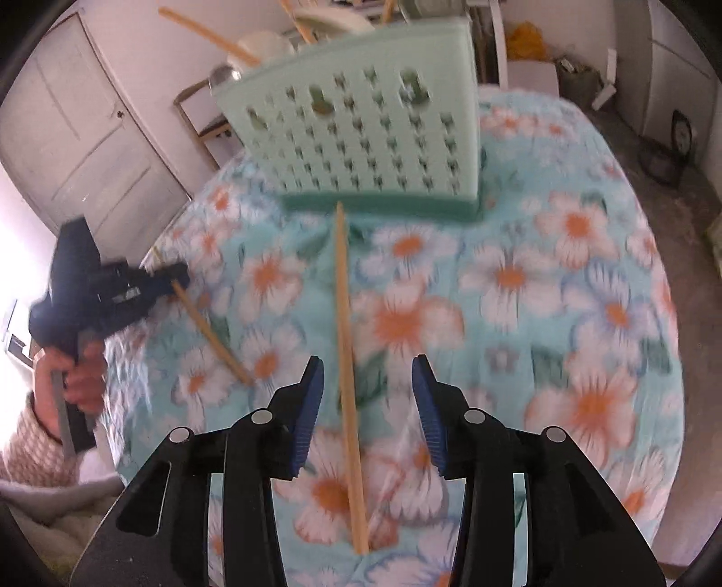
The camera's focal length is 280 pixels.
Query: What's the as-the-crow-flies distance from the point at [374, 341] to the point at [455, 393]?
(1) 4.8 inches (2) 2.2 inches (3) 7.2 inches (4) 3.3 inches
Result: 2
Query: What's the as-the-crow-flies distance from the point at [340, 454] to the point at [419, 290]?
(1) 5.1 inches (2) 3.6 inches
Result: 2
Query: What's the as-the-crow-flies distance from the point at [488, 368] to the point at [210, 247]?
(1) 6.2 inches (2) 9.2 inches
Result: 2
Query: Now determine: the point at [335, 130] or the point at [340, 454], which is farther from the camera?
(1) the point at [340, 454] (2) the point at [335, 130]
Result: 2
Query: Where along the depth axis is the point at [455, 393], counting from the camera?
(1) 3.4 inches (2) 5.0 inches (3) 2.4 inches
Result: 1
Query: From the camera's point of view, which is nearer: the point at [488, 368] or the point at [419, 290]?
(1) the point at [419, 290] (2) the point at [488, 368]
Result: 2
